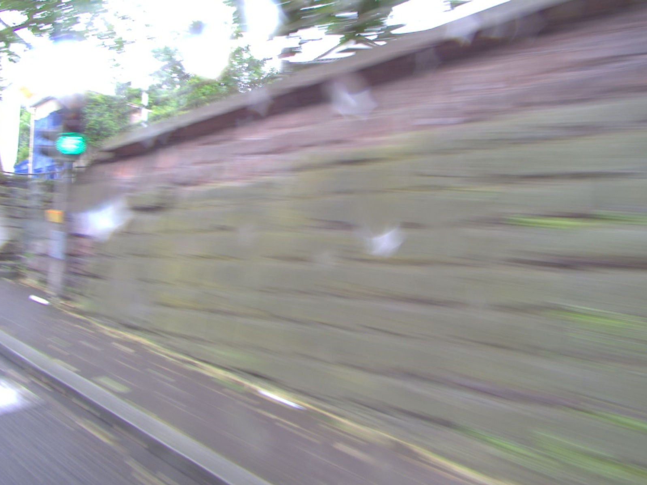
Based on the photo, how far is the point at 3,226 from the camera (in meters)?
9.47

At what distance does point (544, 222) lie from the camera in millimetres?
2710

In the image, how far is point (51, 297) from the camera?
678 centimetres

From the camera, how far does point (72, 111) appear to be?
6.60 metres

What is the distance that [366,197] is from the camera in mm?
3624

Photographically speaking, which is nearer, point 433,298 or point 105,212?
point 433,298

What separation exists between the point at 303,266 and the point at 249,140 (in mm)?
1775

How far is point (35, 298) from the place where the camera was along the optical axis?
663cm

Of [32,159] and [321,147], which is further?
[32,159]

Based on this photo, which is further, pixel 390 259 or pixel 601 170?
pixel 390 259

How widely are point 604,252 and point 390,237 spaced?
1.50 m

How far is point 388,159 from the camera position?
3.56 meters

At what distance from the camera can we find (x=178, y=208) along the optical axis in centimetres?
509

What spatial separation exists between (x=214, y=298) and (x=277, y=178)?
1.42m

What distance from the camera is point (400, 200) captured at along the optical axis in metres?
3.41

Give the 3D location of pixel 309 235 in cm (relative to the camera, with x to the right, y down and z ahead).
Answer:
(-12, -7, 382)

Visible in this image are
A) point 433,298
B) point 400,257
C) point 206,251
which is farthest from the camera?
point 206,251

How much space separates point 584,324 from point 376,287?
148 cm

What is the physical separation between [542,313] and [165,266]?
4.12 m

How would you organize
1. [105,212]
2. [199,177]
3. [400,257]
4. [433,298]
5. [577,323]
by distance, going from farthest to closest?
[105,212] > [199,177] > [400,257] > [433,298] > [577,323]

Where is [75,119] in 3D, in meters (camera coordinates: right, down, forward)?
(-4.05, -1.94, 6.76)

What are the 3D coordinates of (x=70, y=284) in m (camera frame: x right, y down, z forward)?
(-4.30, 0.70, 6.97)

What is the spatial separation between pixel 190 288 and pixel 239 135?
181cm
